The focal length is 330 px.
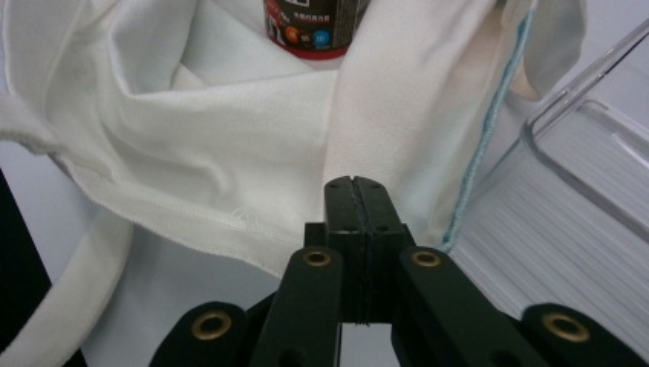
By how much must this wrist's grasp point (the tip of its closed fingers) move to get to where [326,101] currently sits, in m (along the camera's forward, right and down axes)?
(0.020, -0.008, -0.039)

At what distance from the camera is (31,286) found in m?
0.138

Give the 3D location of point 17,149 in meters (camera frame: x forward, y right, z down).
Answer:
(0.167, -0.155, -0.017)

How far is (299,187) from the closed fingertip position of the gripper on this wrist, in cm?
3.4

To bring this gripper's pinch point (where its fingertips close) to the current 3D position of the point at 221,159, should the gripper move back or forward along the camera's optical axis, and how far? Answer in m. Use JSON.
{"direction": "forward", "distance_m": 0.032}

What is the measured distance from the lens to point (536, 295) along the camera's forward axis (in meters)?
0.141

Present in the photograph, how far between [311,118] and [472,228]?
0.300 ft

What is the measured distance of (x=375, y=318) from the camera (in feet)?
0.260

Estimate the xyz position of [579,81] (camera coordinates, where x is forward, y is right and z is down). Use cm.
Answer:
(21.3, 16.5, -6.6)

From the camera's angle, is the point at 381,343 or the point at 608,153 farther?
the point at 608,153

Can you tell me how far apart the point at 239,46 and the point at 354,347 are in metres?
0.171

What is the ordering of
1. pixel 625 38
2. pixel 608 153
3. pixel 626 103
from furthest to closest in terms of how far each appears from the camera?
1. pixel 625 38
2. pixel 626 103
3. pixel 608 153

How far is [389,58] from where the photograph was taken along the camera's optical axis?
0.126 m

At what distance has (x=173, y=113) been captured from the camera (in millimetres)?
135

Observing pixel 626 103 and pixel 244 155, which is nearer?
pixel 244 155

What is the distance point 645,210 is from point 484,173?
0.081 metres

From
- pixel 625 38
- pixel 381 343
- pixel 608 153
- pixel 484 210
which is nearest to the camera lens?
pixel 381 343

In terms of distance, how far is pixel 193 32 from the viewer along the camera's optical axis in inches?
7.83

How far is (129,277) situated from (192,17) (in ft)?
0.494

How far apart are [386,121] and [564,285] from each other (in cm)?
11.0

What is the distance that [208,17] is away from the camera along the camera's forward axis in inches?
7.97

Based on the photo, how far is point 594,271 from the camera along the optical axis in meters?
0.148

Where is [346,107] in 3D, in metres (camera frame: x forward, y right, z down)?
(0.122, 0.008, -0.028)

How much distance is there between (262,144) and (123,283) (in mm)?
84

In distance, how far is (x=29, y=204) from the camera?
154 millimetres

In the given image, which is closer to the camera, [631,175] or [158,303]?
[158,303]

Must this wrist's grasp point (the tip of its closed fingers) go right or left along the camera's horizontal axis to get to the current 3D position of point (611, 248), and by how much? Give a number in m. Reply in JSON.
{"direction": "right", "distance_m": 0.126}
